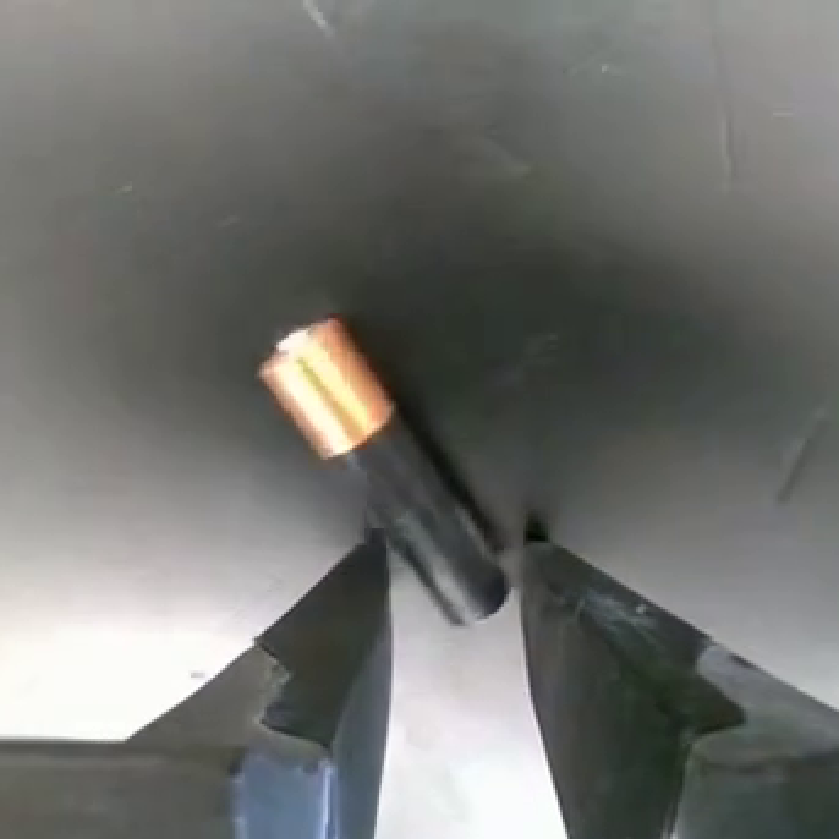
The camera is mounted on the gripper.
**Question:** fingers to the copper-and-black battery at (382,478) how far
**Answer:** 0.7 in.

